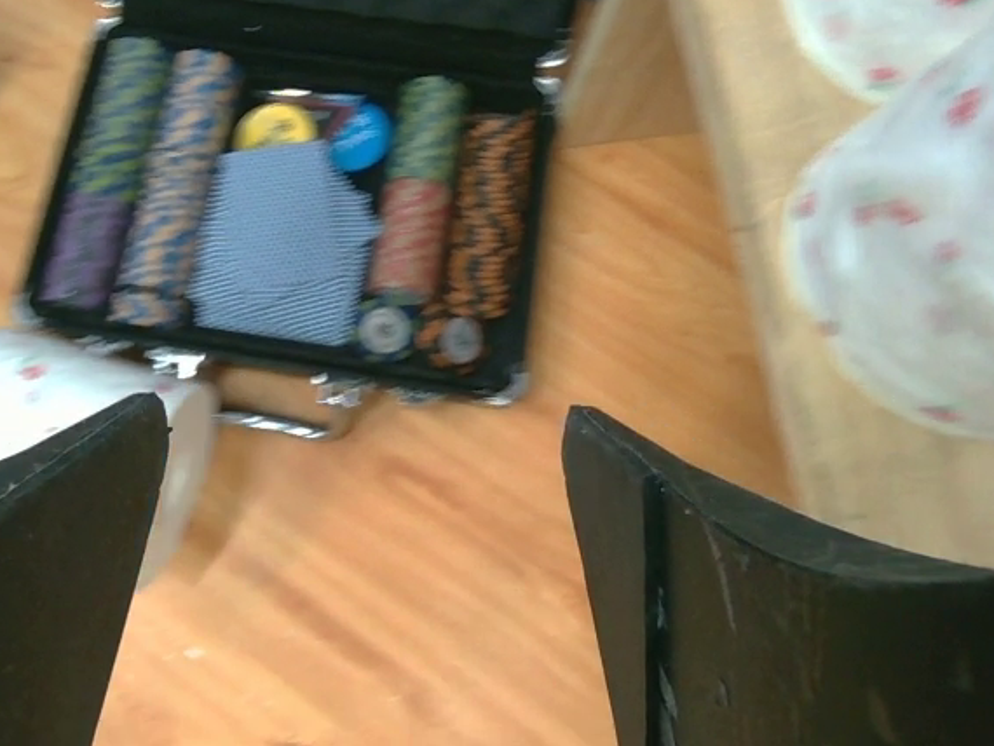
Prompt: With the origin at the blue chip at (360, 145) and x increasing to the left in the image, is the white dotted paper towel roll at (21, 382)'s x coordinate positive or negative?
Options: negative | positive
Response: positive

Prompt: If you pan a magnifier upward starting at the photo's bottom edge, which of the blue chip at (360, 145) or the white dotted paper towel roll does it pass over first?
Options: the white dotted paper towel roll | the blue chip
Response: the white dotted paper towel roll

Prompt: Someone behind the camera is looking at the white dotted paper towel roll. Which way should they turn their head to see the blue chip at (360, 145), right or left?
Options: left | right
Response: right

